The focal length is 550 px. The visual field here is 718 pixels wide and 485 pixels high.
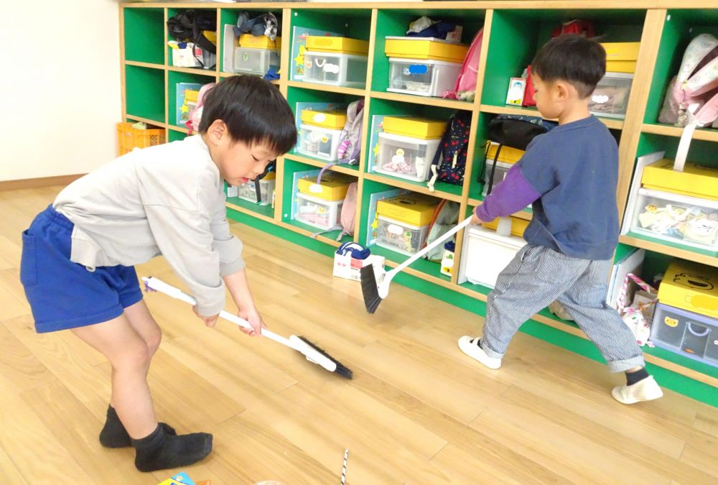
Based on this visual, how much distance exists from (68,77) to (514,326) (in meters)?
3.15

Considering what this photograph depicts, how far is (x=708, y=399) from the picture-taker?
1.68m

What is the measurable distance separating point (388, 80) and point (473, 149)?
59cm

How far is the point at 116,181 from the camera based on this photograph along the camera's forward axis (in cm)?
107

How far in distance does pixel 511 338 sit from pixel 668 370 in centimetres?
48

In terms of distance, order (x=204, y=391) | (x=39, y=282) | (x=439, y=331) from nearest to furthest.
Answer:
(x=39, y=282)
(x=204, y=391)
(x=439, y=331)

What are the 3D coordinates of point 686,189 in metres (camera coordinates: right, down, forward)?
(0.98, -0.16, 1.65)

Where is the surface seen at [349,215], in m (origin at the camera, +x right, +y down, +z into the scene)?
(-0.05, -0.13, 2.64)

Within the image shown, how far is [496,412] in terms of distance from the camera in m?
1.55

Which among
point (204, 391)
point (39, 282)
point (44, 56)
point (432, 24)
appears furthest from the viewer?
point (44, 56)

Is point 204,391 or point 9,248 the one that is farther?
point 9,248

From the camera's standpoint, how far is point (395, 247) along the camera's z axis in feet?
8.14

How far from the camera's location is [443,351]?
1862 mm

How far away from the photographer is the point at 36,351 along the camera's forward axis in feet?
5.37

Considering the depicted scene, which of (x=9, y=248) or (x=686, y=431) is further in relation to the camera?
(x=9, y=248)

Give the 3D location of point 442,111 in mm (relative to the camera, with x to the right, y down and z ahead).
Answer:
(401, -627, 2650)

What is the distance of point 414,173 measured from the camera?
2.36 metres

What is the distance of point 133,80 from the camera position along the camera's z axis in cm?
380

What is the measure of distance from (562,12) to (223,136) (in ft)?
4.47

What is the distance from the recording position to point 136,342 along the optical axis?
45.8 inches

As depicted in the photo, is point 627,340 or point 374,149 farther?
point 374,149

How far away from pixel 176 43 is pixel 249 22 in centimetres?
72

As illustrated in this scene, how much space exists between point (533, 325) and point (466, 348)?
0.33 metres
